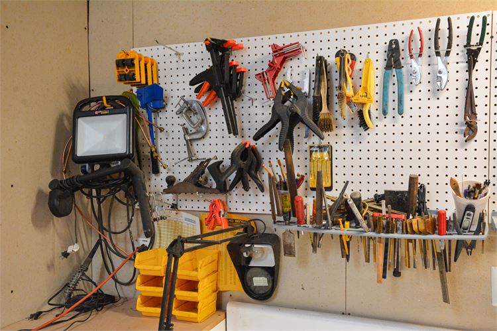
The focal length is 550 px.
What does the yellow tool organizer at (185, 286) measure across? In meters, please.
0.25 m.
What is the longest dimension of the pliers at (470, 67)? In meters, please.
0.34 m.
Length of the white plastic cup at (468, 201)? In meters, please.
0.13 m.
